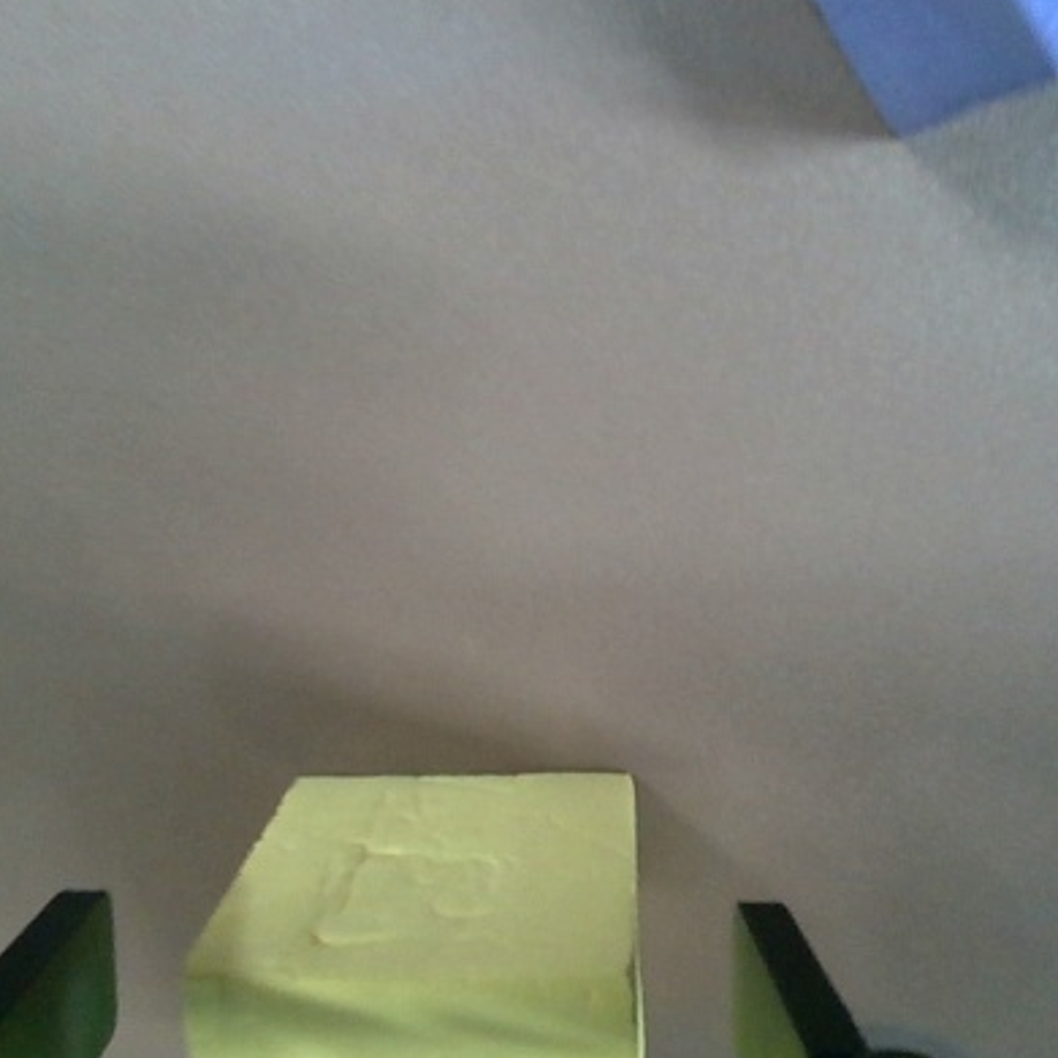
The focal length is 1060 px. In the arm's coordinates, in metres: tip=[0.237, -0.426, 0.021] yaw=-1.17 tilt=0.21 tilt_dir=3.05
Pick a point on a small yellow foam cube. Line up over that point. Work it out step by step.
Small yellow foam cube: at (421, 996)
Where the gripper would land: (425, 954)
Offset right in the image ≈ 0.004 m
Offset up in the image ≈ 0.016 m, ignoring height (the point only appears below the landing spot because of the viewpoint)
Image right, in the arm's axes = (cos(yaw), sin(yaw)) = (cos(-1.17), sin(-1.17)) = (0.390, -0.921)
Image up, in the arm's axes = (-sin(yaw), cos(yaw)) = (0.921, 0.390)
Move = offset right × image right + offset up × image up = 0.004 × (0.390, -0.921) + 0.016 × (0.921, 0.390) = (0.016, 0.003) m
New position = tip + move = (0.237, -0.426) + (0.016, 0.003) = (0.253, -0.423) m
Length of the move = √(0.016² + 0.003²) = 0.016 m
Lined up before moving (within 0.02 m)? 0.016 < 0.02, so yes
